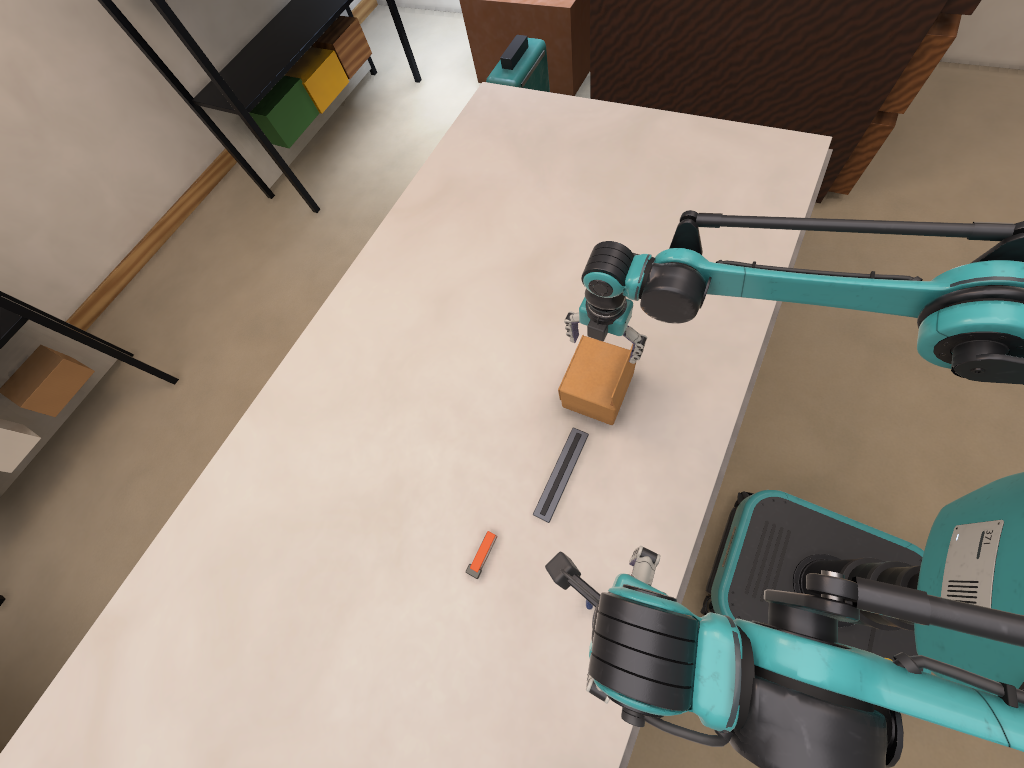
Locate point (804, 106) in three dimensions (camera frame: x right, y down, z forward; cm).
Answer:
(120.9, -114.7, 178.1)

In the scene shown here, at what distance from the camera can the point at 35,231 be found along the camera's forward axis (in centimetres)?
227.6

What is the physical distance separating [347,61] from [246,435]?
254.7 centimetres

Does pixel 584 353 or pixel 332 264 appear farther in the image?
pixel 332 264

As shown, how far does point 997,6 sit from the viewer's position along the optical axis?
207.8cm

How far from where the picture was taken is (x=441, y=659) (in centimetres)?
94.6

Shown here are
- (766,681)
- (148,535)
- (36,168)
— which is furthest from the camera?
(36,168)

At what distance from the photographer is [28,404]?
75.90 inches

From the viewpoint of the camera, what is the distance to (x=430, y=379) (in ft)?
4.027

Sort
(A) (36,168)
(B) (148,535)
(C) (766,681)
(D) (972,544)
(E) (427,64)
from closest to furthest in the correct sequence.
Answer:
1. (C) (766,681)
2. (D) (972,544)
3. (B) (148,535)
4. (A) (36,168)
5. (E) (427,64)

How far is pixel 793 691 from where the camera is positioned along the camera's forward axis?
0.832 feet

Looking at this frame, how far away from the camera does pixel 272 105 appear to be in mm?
2371

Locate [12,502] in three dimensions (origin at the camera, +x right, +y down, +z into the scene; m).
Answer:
(-2.548, 0.604, 2.198)

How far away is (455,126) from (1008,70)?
2.925 meters

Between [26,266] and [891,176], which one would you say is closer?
[891,176]

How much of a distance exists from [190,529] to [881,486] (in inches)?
89.40

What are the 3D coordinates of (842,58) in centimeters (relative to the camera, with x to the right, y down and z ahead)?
(122.2, -120.3, 159.3)

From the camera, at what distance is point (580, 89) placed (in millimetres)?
2727

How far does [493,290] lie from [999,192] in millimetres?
2454

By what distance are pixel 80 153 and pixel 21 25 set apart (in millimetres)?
533

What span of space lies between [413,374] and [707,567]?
4.148 ft

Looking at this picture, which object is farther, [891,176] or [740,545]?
[891,176]

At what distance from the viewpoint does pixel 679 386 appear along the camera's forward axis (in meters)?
1.100
